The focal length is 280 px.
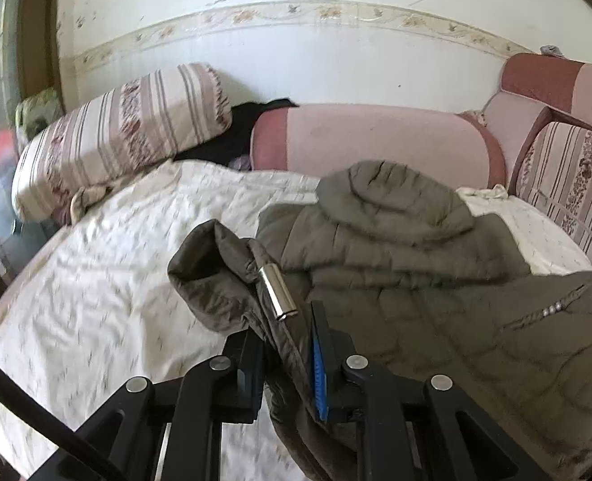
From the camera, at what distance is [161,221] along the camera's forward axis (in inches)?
22.81

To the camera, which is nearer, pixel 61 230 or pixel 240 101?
pixel 61 230

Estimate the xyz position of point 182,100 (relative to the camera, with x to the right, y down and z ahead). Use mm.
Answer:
(-303, -377, 627)

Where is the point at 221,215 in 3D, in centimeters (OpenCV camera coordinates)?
(-16.8, -5.7, 60.8)

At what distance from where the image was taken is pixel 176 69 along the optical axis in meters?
0.71

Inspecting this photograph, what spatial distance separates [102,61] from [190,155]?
0.72m

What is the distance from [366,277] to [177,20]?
107.6cm

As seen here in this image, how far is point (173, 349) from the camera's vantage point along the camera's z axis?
304mm

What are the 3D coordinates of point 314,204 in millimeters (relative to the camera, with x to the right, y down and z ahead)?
(34, -64, 496)

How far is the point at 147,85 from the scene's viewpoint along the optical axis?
66.9cm

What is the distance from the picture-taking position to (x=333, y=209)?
0.46m

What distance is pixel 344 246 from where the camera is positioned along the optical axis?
15.42 inches

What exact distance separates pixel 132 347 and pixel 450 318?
42.6cm

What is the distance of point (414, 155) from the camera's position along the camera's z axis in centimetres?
70.0

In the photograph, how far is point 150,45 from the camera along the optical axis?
75.6cm

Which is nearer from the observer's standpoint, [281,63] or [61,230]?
[61,230]

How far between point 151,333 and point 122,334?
0.05m

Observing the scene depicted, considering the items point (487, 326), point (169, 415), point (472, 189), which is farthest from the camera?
point (472, 189)

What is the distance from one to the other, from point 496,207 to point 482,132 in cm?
29.2

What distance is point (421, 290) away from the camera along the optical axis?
0.38 m

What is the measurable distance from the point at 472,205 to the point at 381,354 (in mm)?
578

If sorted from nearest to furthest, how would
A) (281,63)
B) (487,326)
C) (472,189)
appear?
(487,326) → (472,189) → (281,63)

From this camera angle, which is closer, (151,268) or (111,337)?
(111,337)
